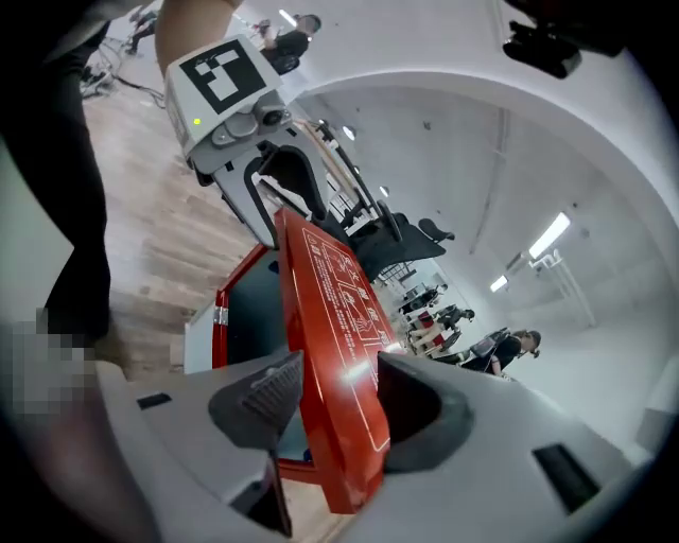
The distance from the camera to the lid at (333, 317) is 16.8 cm.
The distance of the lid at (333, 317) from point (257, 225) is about 12.1 cm.
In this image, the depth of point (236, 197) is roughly 12.5 cm.
